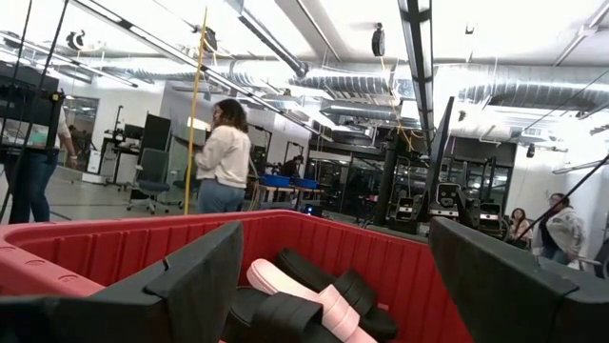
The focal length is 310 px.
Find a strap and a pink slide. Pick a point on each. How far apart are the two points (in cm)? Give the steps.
Strap: pixel (352, 286), depth: about 56.7 cm
Pink slide: pixel (267, 279), depth: about 49.1 cm
Difference in the image plane: about 15.1 cm
Depth difference = 56.7 - 49.1 = 7.6 cm
Straight-line distance = sqrt(difference in the image plane^2 + depth difference^2) = sqrt(15.1^2 + 7.6^2) = 16.9 cm
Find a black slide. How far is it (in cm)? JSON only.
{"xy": [377, 323], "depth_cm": 52.9}
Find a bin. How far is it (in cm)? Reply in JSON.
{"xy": [68, 257], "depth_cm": 28.0}
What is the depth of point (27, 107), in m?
2.00
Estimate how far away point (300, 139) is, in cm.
613.1
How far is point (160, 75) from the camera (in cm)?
582.8
